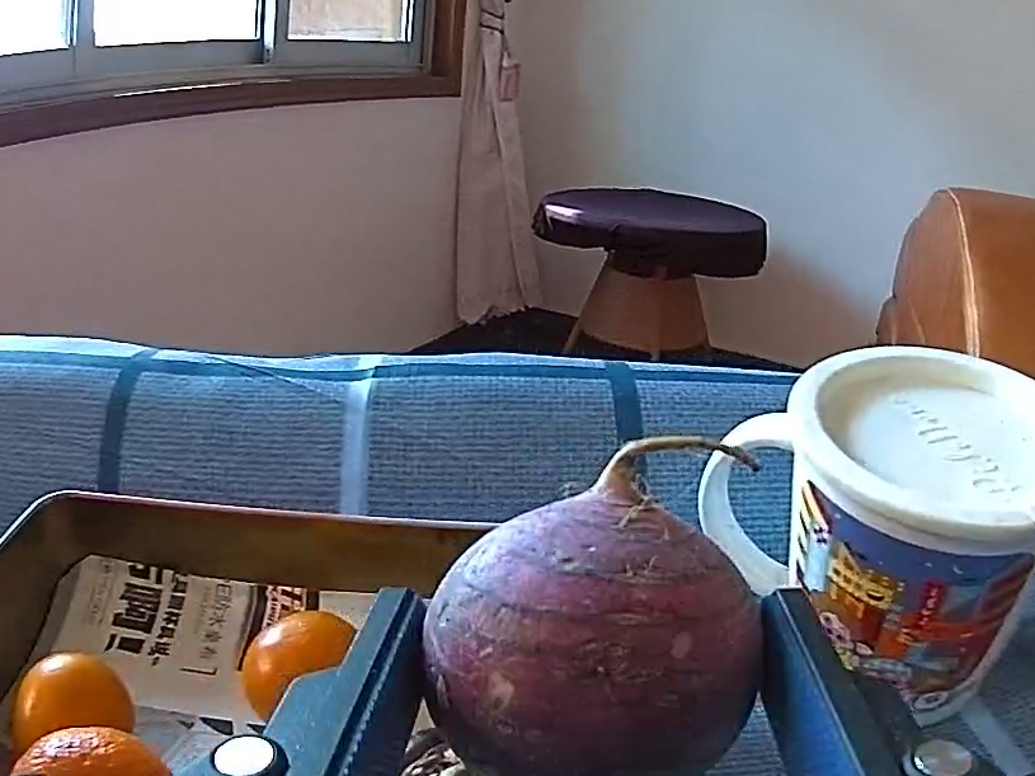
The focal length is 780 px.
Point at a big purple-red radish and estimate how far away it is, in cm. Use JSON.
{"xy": [594, 638], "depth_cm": 9.5}
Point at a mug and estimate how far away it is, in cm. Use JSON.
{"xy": [941, 483], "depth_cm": 19.7}
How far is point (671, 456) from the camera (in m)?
0.297
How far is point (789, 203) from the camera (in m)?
2.238
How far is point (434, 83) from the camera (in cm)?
205.2
